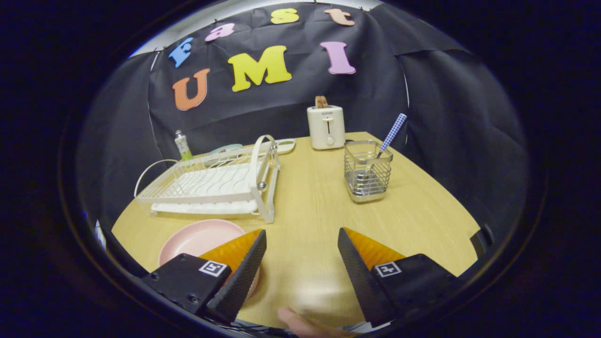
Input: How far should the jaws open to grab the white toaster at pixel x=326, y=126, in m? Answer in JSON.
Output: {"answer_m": 0.119}
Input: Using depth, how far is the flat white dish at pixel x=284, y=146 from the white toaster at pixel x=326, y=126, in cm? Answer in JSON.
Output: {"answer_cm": 19.9}
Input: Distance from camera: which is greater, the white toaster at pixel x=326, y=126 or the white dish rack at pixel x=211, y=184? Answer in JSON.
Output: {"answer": "white toaster"}
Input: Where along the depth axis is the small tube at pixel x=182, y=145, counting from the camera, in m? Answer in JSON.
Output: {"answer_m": 0.509}
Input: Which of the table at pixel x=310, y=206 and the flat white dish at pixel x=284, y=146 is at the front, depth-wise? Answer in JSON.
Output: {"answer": "table"}
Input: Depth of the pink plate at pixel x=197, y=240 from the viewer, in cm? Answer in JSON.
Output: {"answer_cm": 19.6}
